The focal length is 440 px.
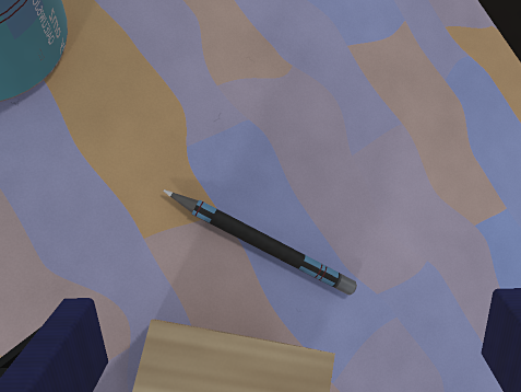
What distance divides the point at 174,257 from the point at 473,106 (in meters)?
0.185

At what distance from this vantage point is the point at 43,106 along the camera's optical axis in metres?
0.197

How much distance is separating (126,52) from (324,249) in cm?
12.8

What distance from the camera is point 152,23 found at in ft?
0.714

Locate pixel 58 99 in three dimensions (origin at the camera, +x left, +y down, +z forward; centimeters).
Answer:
(8.6, -4.1, 19.9)

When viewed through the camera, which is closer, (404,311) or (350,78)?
(404,311)

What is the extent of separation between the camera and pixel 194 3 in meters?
0.226

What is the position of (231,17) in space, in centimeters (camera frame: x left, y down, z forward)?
(1.4, -8.9, 22.8)

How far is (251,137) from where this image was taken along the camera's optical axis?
21.3 centimetres

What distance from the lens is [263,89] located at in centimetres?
22.2

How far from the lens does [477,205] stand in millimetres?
231

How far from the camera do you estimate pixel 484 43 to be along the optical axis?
0.262 metres

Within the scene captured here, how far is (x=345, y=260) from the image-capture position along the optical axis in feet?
0.681

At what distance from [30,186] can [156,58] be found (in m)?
0.079

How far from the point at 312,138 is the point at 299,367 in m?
0.125
